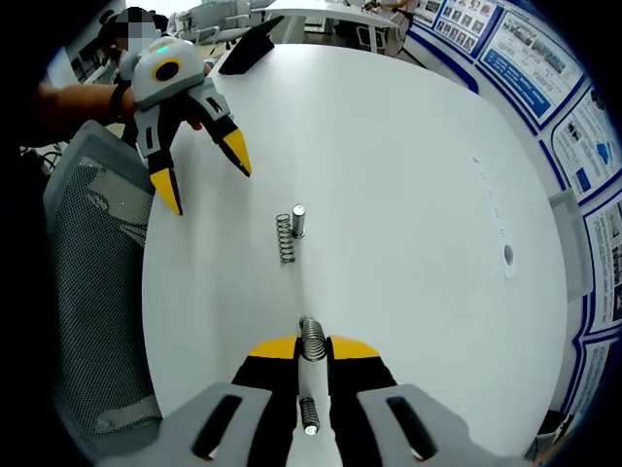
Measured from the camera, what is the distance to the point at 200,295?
0.194 meters

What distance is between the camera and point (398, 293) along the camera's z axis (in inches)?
8.57

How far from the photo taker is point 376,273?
22.2 cm

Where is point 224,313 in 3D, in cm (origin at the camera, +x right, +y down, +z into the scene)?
(-9.5, 7.8, 19.2)

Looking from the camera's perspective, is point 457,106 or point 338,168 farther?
point 457,106

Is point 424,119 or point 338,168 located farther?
point 424,119

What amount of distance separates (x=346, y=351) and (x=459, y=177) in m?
0.360

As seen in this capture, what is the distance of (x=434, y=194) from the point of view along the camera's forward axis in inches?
10.59

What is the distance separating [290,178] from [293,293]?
13.8 cm

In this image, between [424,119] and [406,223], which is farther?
[424,119]

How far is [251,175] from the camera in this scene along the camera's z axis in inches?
9.61

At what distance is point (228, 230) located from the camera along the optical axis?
220mm

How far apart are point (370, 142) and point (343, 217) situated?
142mm

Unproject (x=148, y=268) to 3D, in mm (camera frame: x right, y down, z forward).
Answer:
(-209, 35, 193)

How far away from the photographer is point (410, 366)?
0.628 feet

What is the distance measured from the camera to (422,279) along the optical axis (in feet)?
0.740

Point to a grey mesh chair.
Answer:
(87, 293)

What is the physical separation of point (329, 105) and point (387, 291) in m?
0.312
